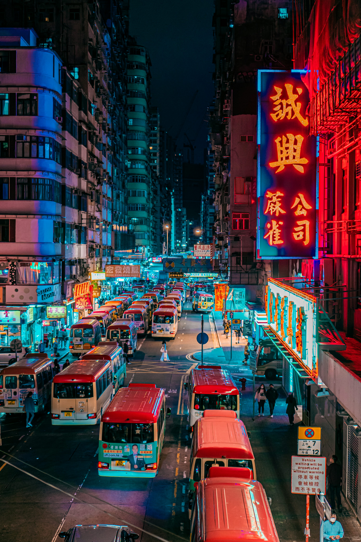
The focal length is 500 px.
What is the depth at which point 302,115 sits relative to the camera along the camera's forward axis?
20219mm

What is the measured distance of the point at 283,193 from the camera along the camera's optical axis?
2017 cm

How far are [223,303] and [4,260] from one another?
17.6 meters

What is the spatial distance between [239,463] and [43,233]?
101 ft

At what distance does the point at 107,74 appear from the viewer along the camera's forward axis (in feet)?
239

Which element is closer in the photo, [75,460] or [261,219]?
[75,460]

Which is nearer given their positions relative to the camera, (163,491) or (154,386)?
(163,491)

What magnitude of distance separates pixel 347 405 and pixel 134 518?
599 cm

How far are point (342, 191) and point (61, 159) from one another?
1242 inches

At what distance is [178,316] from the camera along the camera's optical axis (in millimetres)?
58031

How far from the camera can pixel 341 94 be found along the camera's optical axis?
592 inches

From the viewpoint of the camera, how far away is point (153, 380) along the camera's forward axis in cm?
2798

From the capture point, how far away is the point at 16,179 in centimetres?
3916

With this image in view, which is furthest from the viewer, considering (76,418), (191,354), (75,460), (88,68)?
(88,68)

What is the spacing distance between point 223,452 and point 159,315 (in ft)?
98.2

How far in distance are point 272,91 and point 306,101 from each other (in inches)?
55.7

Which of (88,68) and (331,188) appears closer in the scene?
(331,188)

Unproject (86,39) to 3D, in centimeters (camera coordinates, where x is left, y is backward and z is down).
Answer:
(1070, -5644, -2630)

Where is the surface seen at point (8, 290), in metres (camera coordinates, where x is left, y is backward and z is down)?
(13.51, -38.81, 1.54)

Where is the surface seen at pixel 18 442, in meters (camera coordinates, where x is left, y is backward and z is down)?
(6.02, -18.47, 6.38)

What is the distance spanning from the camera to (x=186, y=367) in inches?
1248

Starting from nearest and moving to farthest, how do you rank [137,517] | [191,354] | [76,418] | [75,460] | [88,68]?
[137,517] → [75,460] → [76,418] → [191,354] → [88,68]

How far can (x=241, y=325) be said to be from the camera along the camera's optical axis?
40.9m
